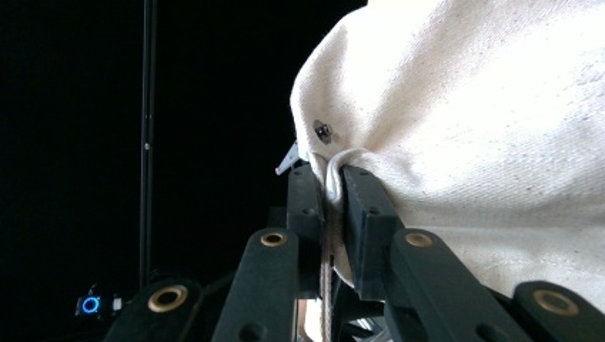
Which is the far one, the surface at (67, 230) or the surface at (236, 240)?

the surface at (236, 240)

Can you see whether the surface at (134, 113) or the surface at (224, 157) is farther from the camera?

the surface at (224, 157)

Of the surface at (348, 76) and the surface at (72, 297), which lies nearer to the camera?

the surface at (348, 76)

Distance from the surface at (134, 113) to the surface at (348, 76), in inches? A rough figure will do. Spell it out.

forty-four inches

What is the distance between the camera and the surface at (67, 118), in inches? A rough figure will do. Spell it out.

forty inches

